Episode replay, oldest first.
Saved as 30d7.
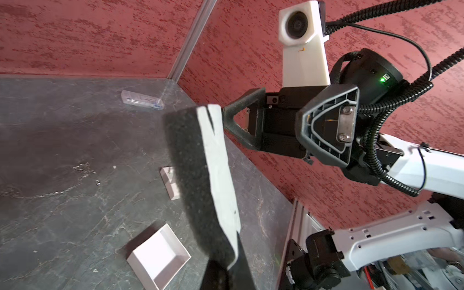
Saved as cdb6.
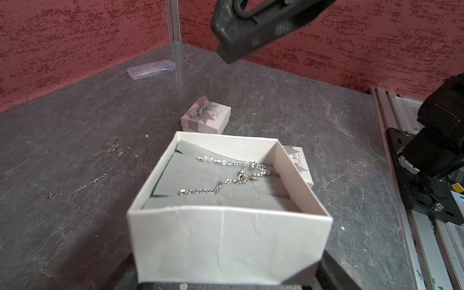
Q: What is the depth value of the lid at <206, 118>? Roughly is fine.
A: 34 cm.
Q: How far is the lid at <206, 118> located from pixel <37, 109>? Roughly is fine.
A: 35 cm.
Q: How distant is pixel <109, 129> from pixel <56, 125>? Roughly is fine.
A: 10 cm.
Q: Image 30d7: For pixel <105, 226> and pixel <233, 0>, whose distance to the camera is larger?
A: Pixel <233, 0>.
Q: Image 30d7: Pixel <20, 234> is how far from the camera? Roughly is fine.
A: 25 cm.
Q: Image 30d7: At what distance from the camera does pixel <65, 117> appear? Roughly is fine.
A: 39 cm.
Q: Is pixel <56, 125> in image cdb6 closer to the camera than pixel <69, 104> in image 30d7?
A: Yes.
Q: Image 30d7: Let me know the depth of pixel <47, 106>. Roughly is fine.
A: 38 cm.
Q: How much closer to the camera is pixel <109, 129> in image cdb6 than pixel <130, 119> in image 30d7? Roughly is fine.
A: 16 cm.
